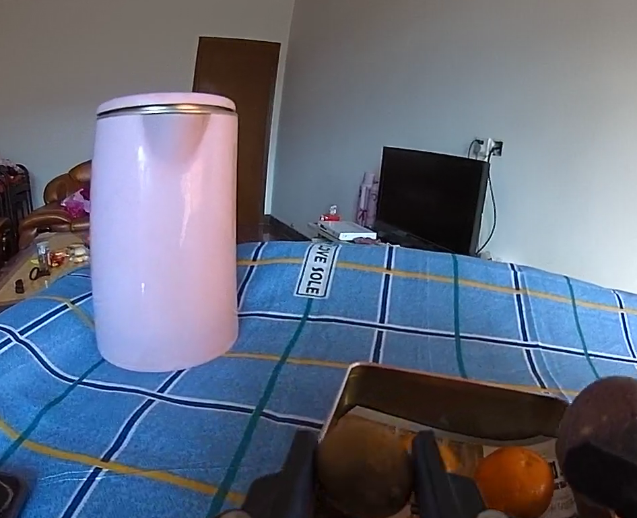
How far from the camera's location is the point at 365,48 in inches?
105.71

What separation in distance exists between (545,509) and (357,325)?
0.854 feet

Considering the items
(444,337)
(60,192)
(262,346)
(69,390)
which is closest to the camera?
(69,390)

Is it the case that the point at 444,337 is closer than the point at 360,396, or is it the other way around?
the point at 360,396

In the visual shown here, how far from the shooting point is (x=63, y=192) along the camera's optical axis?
3095 mm

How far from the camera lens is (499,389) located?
0.231 m

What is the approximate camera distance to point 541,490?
0.162 metres

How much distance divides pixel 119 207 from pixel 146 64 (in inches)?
160.86

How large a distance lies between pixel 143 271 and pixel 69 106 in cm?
406.2

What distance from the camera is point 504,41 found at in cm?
157.8

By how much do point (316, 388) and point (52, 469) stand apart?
200 mm

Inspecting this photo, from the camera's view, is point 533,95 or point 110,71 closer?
point 533,95

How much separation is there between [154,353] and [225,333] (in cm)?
6.9

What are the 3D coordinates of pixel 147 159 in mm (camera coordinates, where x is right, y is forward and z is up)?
(-121, 271, 75)

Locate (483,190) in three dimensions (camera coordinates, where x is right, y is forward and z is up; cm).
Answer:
(66.2, 157.9, 30.2)

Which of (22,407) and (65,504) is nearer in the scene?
(65,504)

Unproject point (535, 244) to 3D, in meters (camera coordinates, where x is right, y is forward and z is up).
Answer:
(0.872, 1.512, 0.087)

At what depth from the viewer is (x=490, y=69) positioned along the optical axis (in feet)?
5.494

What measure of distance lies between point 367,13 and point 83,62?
2645mm

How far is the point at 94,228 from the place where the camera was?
0.292 m

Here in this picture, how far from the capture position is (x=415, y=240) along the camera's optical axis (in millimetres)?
1964

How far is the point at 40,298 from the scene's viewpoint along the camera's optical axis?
0.348 meters

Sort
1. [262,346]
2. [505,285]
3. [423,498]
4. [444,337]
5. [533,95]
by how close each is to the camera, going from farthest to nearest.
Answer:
[533,95] > [505,285] > [444,337] > [262,346] > [423,498]
